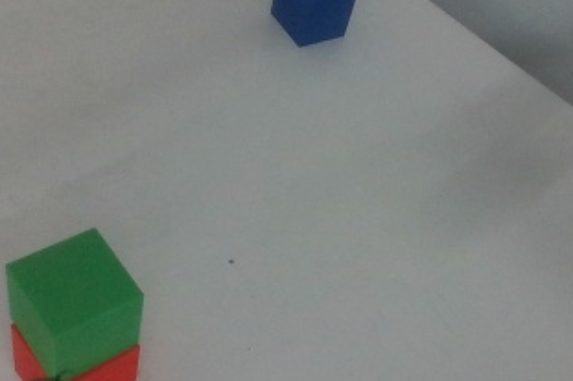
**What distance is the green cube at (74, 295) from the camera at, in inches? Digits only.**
16.2

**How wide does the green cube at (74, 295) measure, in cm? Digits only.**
6.2

